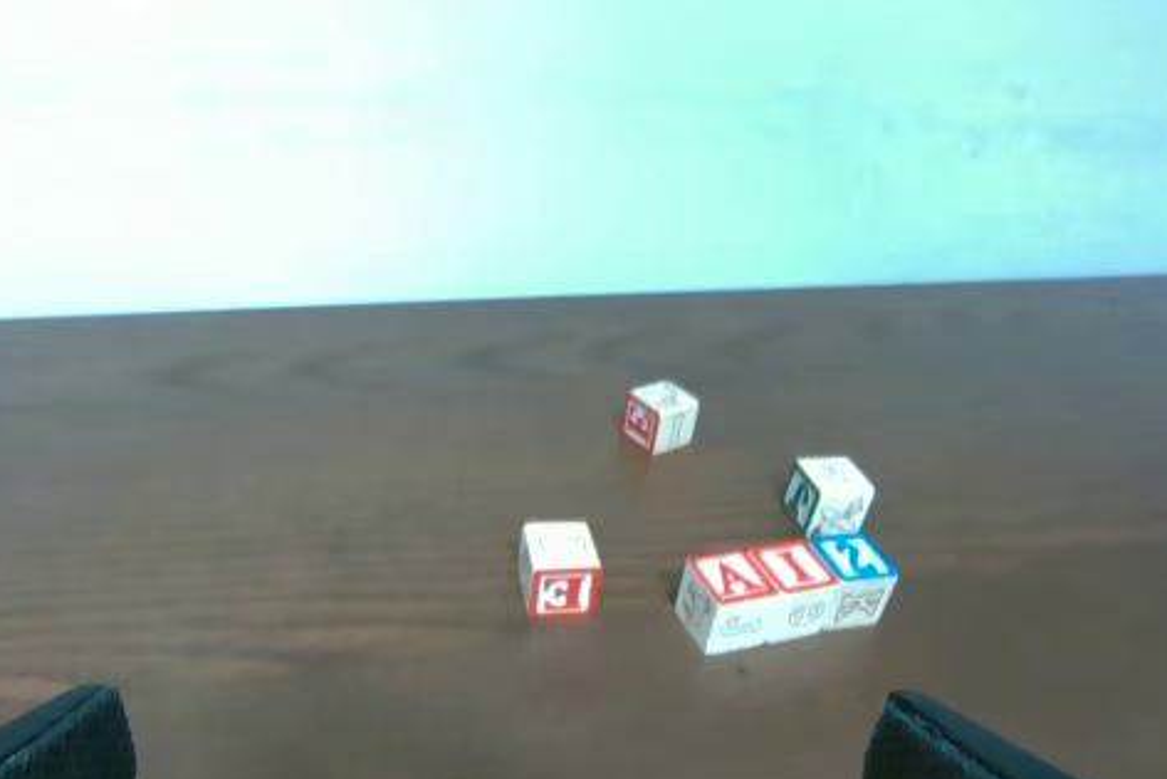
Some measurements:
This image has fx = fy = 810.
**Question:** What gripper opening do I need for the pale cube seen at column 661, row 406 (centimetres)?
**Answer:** 4.0 centimetres

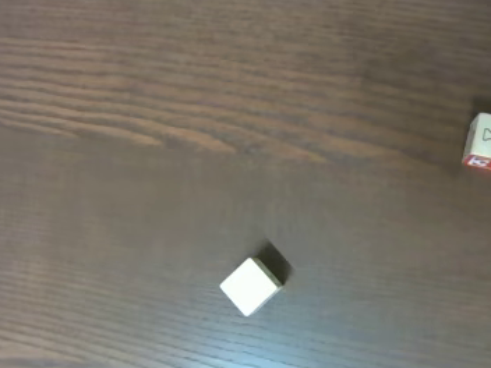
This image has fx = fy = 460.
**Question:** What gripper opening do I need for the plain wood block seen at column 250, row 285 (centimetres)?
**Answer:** 3.3 centimetres

